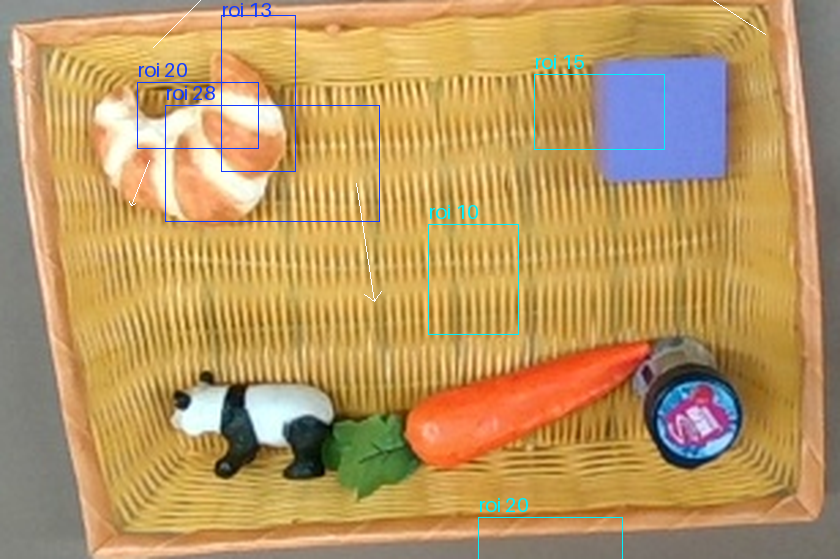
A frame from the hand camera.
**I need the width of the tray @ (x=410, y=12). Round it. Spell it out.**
twenty-eight centimetres

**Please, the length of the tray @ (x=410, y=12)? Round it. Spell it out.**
forty centimetres

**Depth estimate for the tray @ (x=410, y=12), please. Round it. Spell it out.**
fifty-three centimetres

